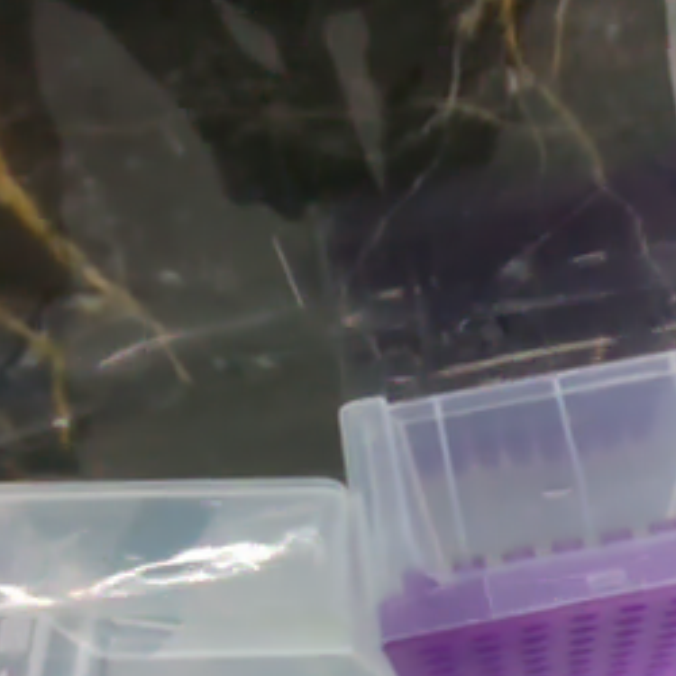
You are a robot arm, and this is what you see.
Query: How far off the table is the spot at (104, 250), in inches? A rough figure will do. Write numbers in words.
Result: zero inches
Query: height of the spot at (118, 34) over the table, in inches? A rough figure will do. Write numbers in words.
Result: zero inches
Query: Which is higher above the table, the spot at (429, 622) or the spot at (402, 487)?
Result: the spot at (429, 622)
